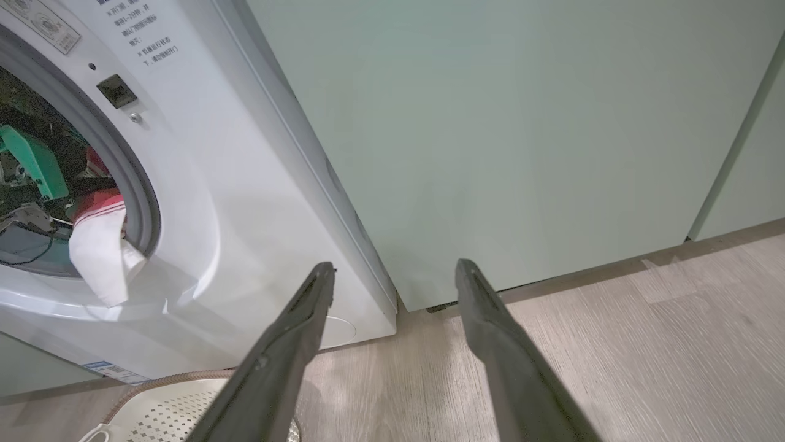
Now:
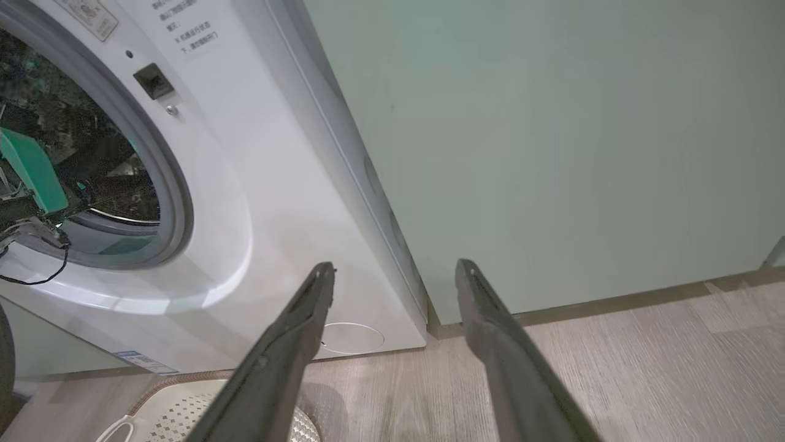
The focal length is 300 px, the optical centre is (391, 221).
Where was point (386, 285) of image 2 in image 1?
[353, 276]
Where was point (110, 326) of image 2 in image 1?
[78, 337]
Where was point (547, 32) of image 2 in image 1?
[475, 44]
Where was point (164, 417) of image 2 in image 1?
[140, 424]
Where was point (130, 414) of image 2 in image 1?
[104, 422]
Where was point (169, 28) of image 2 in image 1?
[132, 43]
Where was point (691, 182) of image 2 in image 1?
[613, 170]
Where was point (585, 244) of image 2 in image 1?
[529, 229]
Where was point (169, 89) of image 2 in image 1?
[132, 98]
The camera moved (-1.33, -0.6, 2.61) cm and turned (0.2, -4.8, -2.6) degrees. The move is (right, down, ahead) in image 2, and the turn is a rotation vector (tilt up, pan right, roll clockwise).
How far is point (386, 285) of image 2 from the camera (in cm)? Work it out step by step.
In image 1: (353, 276)
Lens distortion: small
With the camera's turn undone = (353, 276) rotated by (-0.2, 4.8, 2.6) degrees = (376, 275)
Parallax in x = 376 - 386 = -10 px
Pixels from centre = 376 - 391 = -15 px
Depth = (focal length · move right - pixels from centre · move ahead) / parallax = (300 · (-1.33) - (-15) · 2.61) / (-10) = (-399 - (-39.15)) / (-10) = -359.85 / (-10) = 36.0 cm
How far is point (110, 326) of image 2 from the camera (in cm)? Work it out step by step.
In image 1: (78, 337)
Lens distortion: too large to triangulate
Estimated depth ≈ 47.3 cm
